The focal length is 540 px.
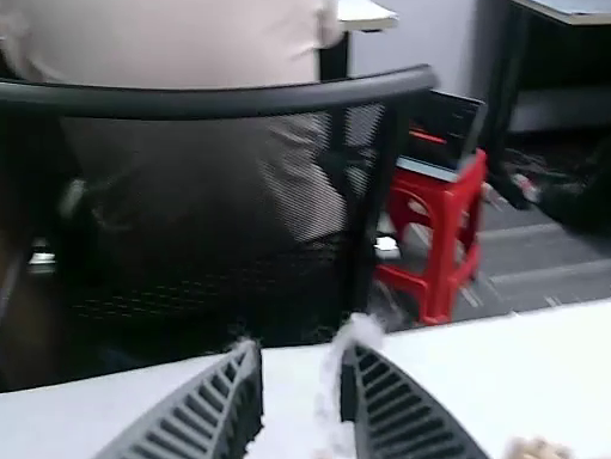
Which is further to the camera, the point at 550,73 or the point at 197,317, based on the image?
the point at 550,73

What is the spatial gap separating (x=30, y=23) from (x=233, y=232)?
34.0 cm

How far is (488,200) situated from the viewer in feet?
7.14

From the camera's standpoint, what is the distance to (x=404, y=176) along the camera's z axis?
1.43 metres

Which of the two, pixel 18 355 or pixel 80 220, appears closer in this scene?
pixel 80 220

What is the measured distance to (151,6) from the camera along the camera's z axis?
62.8 cm

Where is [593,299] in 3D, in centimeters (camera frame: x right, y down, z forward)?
(88.8, 21.6, 168.3)

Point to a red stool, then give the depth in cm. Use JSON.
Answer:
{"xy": [450, 220], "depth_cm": 140.4}

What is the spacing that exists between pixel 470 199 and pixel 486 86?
0.83 m

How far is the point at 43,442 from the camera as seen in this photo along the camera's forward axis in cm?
38.7

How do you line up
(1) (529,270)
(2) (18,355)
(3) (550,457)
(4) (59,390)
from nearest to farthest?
(3) (550,457)
(4) (59,390)
(2) (18,355)
(1) (529,270)

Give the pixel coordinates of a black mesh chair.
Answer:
(211, 202)

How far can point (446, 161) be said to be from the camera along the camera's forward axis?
4.633ft

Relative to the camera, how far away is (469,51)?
2.07 m

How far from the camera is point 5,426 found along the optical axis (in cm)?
39.8

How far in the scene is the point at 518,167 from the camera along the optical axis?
7.412ft

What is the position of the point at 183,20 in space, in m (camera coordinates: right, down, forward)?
(-0.142, -0.243, 0.640)

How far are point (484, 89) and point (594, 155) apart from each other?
19.45 inches

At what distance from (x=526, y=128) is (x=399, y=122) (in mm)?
1880
